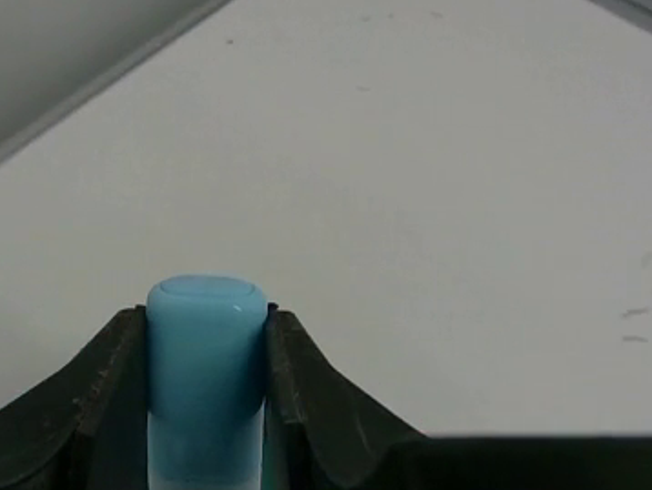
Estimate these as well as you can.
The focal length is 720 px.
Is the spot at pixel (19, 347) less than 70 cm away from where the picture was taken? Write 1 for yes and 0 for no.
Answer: 1
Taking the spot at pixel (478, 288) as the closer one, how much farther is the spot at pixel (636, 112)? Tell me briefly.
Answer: It's 8.5 cm farther away.
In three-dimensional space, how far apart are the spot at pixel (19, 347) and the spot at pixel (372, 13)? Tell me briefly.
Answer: Roughly 35.0 cm in a straight line.
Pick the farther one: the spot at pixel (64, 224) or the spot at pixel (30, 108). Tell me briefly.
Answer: The more distant is the spot at pixel (30, 108).
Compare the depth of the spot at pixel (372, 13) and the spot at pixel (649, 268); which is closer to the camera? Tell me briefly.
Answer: The nearer one is the spot at pixel (649, 268).
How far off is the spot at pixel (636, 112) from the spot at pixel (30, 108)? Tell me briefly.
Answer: About 45.3 cm, straight-line.
